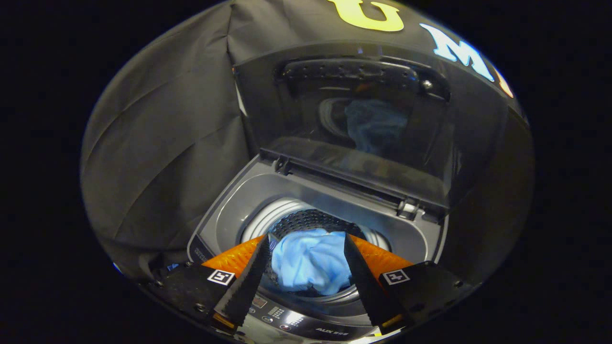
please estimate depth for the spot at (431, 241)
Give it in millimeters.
~152 millimeters.

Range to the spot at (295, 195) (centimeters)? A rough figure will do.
~31 centimeters.

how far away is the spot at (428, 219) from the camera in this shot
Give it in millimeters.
~177 millimeters.

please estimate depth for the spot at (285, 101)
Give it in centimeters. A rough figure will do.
~21 centimeters.

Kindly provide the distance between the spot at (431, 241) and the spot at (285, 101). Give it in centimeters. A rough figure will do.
~32 centimeters.

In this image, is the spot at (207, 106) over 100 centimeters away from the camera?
No.

